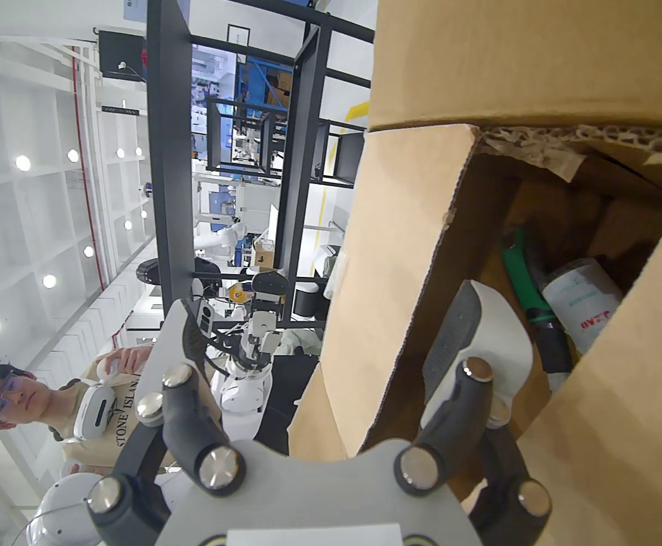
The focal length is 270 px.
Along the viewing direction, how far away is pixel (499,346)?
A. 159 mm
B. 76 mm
B. 76 mm
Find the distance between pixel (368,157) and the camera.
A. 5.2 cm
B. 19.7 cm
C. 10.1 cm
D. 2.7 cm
B. 19.7 cm
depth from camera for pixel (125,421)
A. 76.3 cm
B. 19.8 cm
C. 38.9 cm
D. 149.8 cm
A. 76.3 cm
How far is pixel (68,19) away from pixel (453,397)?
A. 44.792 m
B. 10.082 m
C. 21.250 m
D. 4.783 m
D. 4.783 m
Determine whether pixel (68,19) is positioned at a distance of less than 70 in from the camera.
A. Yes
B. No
B. No
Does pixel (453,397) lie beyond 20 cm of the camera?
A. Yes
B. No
B. No
